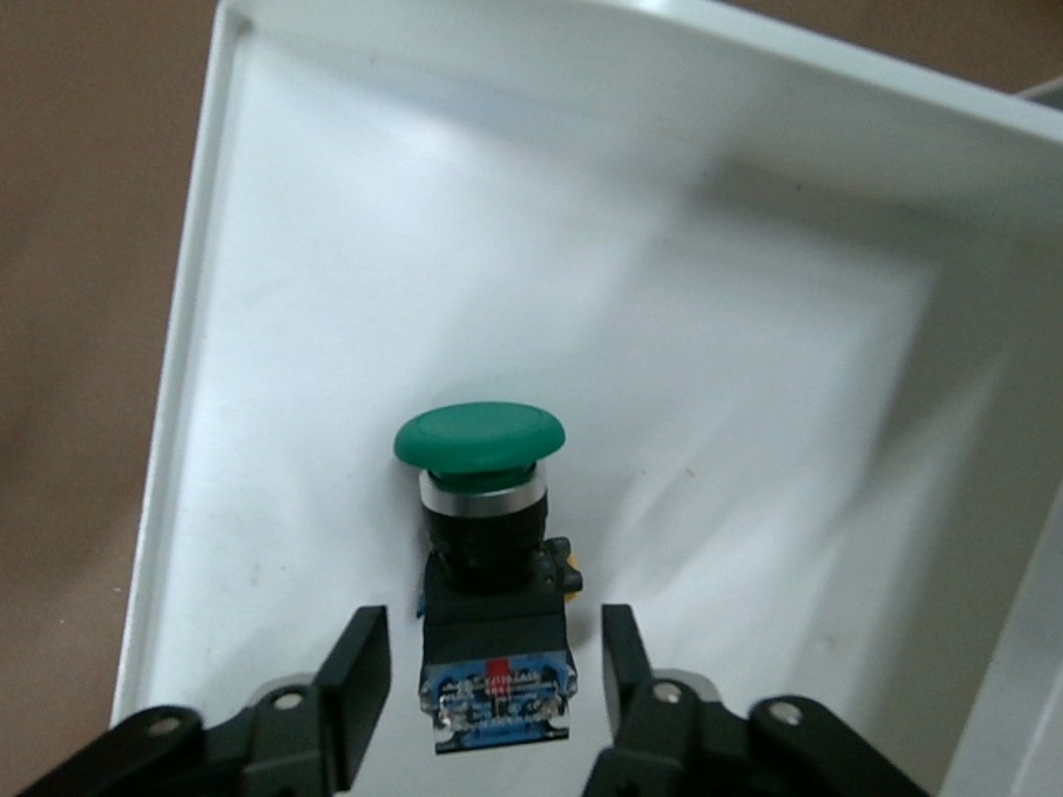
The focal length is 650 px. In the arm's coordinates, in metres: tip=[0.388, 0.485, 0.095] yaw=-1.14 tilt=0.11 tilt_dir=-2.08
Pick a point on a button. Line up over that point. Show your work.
Button: at (480, 547)
Spot straight below the gripper: (492, 614)
Offset right in the image ≈ -0.003 m
Offset up in the image ≈ 0.017 m
Image right, in the arm's axes = (cos(yaw), sin(yaw)) = (cos(-1.14), sin(-1.14)) = (0.418, -0.909)
Image up, in the arm's axes = (-sin(yaw), cos(yaw)) = (0.909, 0.418)
Move = offset right × image right + offset up × image up = -0.003 × (0.418, -0.909) + 0.017 × (0.909, 0.418) = (0.014, 0.010) m
Target = tip + move = (0.388, 0.485) + (0.014, 0.010) = (0.402, 0.495) m
Distance to move = √(0.014² + 0.010²) = 0.017 m
Lined up before the move (within 0.02 m)? 0.017 < 0.02, so yes
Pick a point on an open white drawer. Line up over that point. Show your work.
Open white drawer: at (186, 400)
Spot straight below the gripper: (492, 614)
Offset right in the image ≈ -0.101 m
Offset up in the image ≈ 0.049 m
Image right, in the arm's axes = (cos(yaw), sin(yaw)) = (cos(-1.14), sin(-1.14)) = (0.418, -0.909)
Image up, in the arm's axes = (-sin(yaw), cos(yaw)) = (0.909, 0.418)
Move = offset right × image right + offset up × image up = -0.101 × (0.418, -0.909) + 0.049 × (0.909, 0.418) = (0.002, 0.112) m
Target = tip + move = (0.388, 0.485) + (0.002, 0.112) = (0.390, 0.597) m
Distance to move = √(0.002² + 0.112²) = 0.112 m
Lined up before the move (within 0.02 m)? 0.112 ≥ 0.02, so no
